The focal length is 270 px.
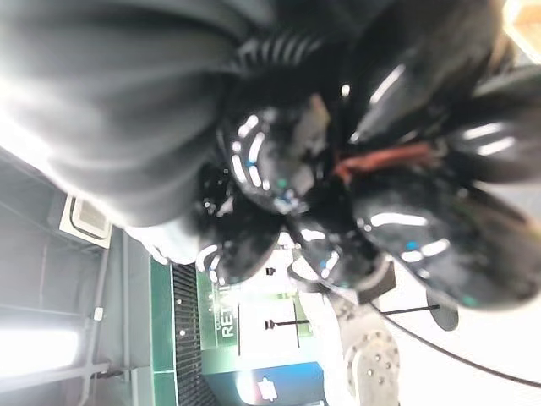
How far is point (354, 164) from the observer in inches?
3.05

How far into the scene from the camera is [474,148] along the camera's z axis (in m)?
0.06

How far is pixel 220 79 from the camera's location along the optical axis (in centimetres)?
6.8

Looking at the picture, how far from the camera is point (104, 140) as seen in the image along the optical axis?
64mm

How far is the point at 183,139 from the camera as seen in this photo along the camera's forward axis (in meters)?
0.07

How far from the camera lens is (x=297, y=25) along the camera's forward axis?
2.48 inches

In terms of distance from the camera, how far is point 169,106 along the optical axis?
6.5 cm

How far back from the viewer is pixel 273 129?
0.07 m

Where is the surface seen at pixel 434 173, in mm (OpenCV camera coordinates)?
(43, -11, 66)

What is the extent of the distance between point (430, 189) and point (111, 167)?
8.0cm

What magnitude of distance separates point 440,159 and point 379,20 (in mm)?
36

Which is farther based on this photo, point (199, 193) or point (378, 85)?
point (199, 193)

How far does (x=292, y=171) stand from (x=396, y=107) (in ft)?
0.10

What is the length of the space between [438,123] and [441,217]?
2.4 cm

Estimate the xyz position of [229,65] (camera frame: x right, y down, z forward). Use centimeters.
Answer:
(-0.8, -3.8, 6.7)

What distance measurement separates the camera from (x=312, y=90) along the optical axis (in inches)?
2.64

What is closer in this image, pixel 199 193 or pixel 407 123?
pixel 407 123

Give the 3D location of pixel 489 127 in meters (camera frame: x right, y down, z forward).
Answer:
(0.050, -0.020, 0.059)

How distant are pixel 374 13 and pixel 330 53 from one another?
12 millimetres
